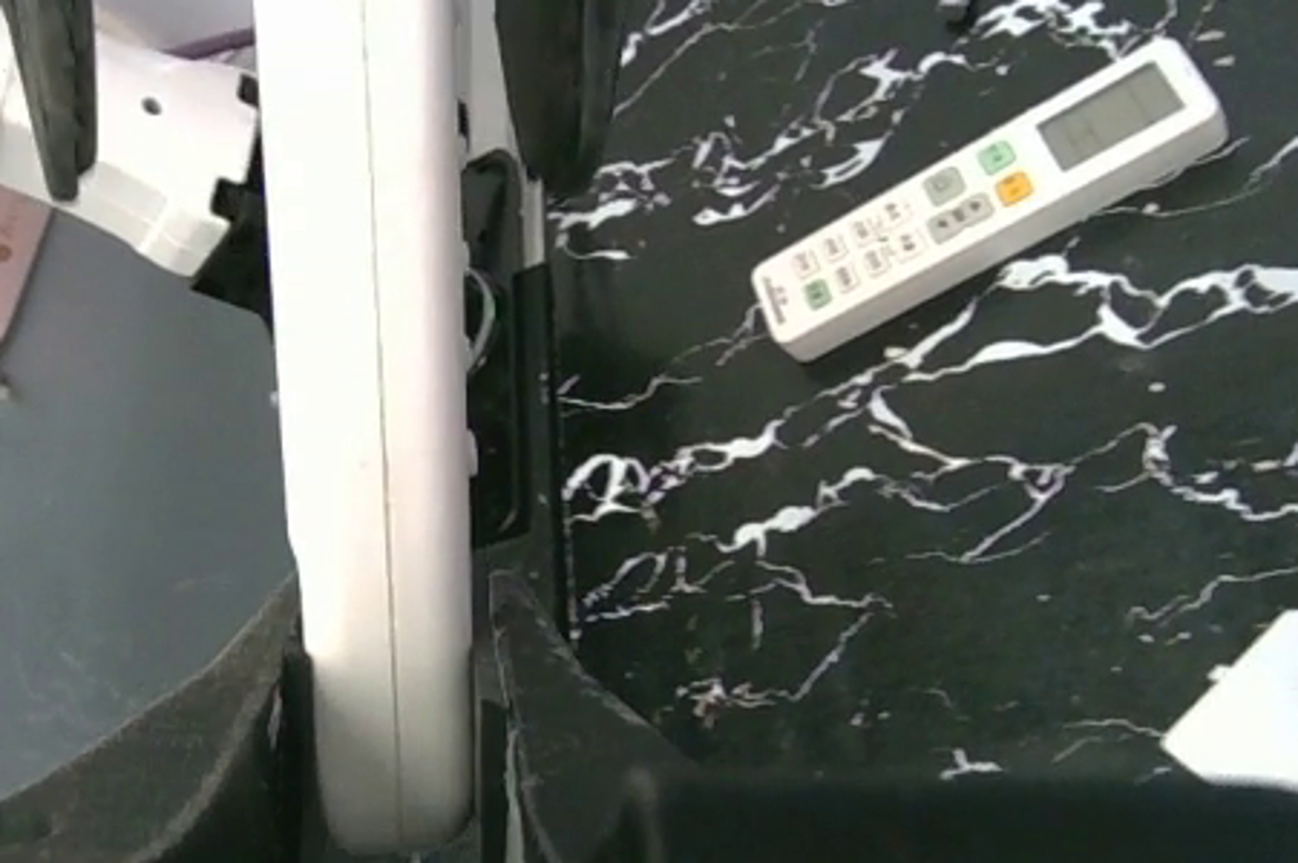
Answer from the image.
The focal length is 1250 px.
The camera is separated from the white remote @ [1132, 122] by 0.379 m.
The real width of the white remote @ [1132, 122] is roughly 0.039 m.
